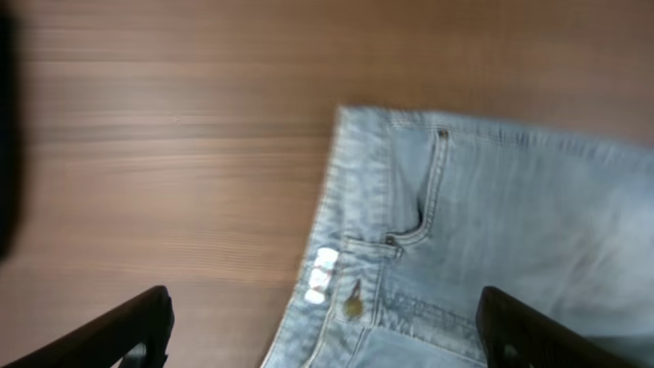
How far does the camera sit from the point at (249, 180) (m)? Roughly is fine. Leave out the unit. 0.31
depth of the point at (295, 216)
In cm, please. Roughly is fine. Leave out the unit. 31
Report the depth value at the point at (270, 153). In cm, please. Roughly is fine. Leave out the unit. 31
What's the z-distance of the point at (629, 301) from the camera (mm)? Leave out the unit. 335
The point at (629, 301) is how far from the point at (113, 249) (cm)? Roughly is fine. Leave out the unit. 51
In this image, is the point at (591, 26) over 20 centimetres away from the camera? Yes
